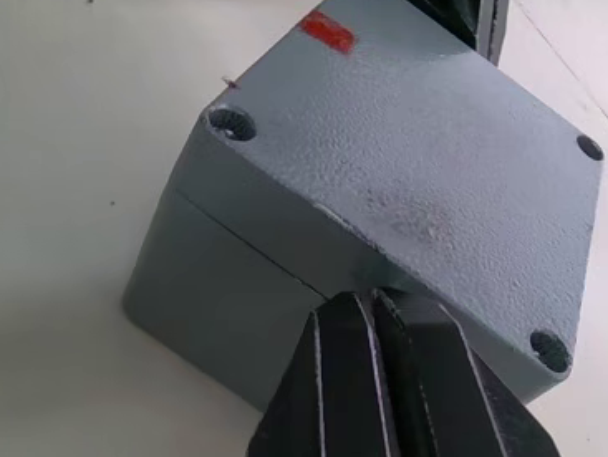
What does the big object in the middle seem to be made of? Painted metal or hard plastic
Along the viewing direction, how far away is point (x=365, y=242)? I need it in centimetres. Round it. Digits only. 10
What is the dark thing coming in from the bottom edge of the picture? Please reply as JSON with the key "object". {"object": "black ridged gripper fingers"}
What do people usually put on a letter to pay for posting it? A postage stamp
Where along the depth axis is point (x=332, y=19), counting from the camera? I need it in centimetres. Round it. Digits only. 14
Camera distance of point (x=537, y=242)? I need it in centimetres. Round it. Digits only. 12
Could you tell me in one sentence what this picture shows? A grey box with rounded edges, recessed holes at its lid corners and a red mark on top sits on a pale surface, with black gripper fingers reaching up to it from below.
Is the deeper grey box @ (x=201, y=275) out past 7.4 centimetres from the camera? Yes.
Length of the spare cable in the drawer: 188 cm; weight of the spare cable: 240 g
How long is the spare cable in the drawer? 188 cm
